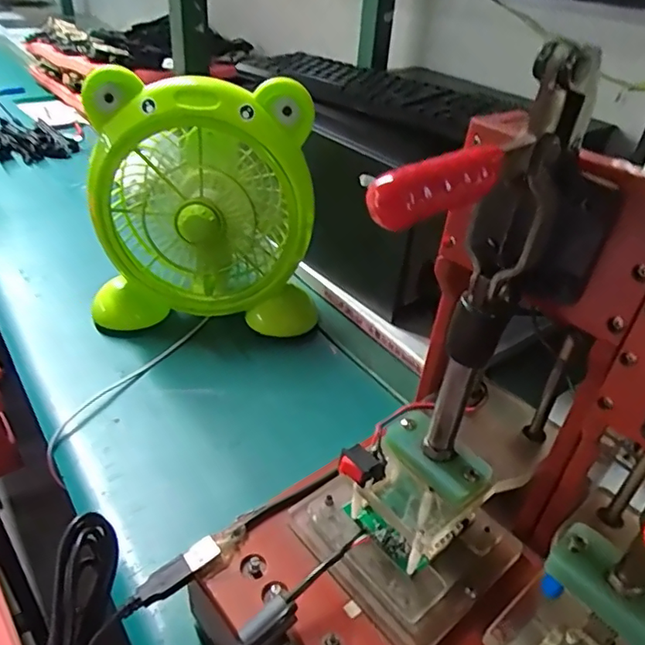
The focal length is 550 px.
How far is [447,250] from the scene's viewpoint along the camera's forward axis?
0.31m

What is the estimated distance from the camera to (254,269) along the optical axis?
27.26 inches

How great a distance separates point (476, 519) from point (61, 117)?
1483 mm

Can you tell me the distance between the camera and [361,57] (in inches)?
39.33

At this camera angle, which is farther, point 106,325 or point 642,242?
point 106,325

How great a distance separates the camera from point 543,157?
20.7cm

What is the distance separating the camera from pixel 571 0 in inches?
29.80

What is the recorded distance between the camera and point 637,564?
0.24 metres

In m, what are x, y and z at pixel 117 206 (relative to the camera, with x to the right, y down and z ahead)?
(-0.229, -0.129, 0.608)

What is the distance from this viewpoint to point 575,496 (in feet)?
1.12

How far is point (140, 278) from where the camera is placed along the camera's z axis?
0.63 metres

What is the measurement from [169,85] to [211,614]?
46.5 centimetres

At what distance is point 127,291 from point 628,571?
1.810 ft

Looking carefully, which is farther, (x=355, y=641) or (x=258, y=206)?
(x=258, y=206)

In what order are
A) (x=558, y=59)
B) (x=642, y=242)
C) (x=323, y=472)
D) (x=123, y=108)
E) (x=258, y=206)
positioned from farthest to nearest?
(x=258, y=206) → (x=123, y=108) → (x=323, y=472) → (x=642, y=242) → (x=558, y=59)

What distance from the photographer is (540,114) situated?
0.662 feet

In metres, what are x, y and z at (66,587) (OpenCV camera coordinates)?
(-0.151, 0.156, 0.320)

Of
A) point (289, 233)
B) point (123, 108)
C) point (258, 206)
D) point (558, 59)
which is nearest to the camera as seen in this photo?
point (558, 59)

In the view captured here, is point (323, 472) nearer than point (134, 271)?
Yes

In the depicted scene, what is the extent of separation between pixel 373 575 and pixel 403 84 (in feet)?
2.05

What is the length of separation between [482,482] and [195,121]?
0.44 meters

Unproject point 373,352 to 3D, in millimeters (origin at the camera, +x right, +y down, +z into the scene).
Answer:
(61, 36, 659)

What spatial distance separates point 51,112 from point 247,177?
3.322 ft
